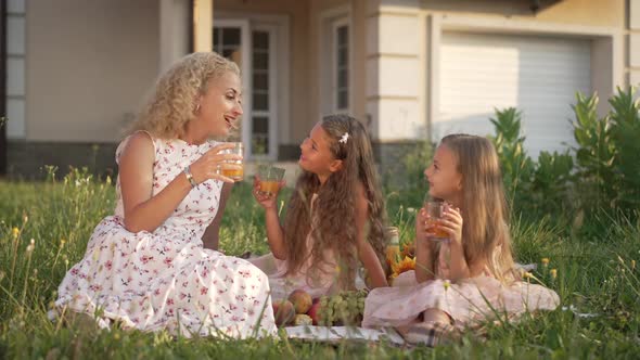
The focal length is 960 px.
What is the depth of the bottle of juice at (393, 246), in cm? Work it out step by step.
Opposite edges: (391, 226), (391, 265)
Real size ≈ 20.3 cm
Size in the image = 265 - 226 = 39 px
Distance from the camera = focal length * real size / size in the image = 960 * 20.3 / 39 = 499.7 cm
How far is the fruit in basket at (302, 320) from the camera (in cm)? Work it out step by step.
Opposite edges: (293, 320), (312, 320)
Real size ≈ 8.4 cm
Size in the image = 312 - 293 = 19 px
Distance from the camera = focal length * real size / size in the image = 960 * 8.4 / 19 = 424.4 cm
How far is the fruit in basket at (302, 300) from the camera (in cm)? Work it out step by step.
Opposite edges: (288, 300), (312, 300)
Real size ≈ 11.3 cm
Size in the image = 312 - 288 = 24 px
Distance from the camera = focal length * real size / size in the image = 960 * 11.3 / 24 = 452.0 cm
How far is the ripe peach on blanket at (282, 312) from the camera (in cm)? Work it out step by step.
Opposite edges: (283, 299), (283, 326)
Real size ≈ 11.8 cm
Size in the image = 326 - 299 = 27 px
Distance from the camera = focal length * real size / size in the image = 960 * 11.8 / 27 = 419.6 cm
